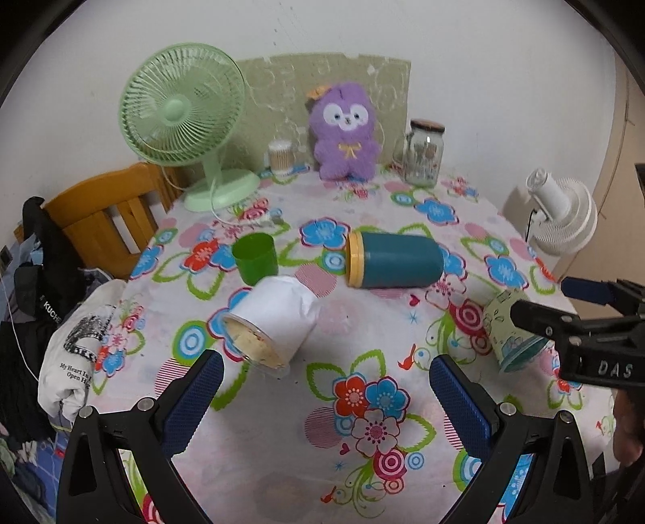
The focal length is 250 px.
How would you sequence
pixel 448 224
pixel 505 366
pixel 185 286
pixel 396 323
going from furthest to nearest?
1. pixel 448 224
2. pixel 185 286
3. pixel 396 323
4. pixel 505 366

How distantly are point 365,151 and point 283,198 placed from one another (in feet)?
0.63

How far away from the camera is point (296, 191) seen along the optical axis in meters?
0.46

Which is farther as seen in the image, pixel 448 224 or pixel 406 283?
pixel 448 224

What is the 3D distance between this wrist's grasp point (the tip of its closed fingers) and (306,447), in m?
0.11

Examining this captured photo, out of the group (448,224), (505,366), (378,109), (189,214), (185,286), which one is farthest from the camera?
(378,109)

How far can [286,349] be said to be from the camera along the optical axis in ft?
0.62

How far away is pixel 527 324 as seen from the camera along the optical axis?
115 mm

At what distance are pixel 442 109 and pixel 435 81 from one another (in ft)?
0.26

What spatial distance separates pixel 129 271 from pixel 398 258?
84.7 centimetres

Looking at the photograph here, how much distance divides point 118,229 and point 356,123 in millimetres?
742

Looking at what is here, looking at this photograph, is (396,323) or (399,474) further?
(396,323)

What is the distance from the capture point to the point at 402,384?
20.9 centimetres

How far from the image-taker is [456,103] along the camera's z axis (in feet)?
1.46

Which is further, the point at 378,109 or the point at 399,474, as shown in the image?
the point at 378,109

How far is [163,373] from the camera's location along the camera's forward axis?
0.21m

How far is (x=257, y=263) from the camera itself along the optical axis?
272mm

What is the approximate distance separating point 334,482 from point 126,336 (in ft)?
0.96

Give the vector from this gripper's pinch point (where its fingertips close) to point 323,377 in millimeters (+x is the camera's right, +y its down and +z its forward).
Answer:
(-1, 54, 88)

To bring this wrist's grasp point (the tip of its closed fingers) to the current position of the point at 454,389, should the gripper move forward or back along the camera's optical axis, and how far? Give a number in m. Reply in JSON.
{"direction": "back", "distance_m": 0.048}

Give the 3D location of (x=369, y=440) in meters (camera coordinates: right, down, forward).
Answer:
(0.038, 0.134, 0.175)

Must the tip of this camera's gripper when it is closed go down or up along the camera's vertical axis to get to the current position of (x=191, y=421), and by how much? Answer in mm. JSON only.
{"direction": "down", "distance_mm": 18}

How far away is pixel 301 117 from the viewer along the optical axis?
0.47m

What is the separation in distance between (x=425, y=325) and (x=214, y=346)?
0.23 metres

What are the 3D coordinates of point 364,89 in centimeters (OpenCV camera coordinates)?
(8.8, -43.1, 42.9)

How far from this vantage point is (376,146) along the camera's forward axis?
0.46m

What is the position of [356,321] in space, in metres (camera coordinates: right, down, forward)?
(0.033, 0.043, 0.259)
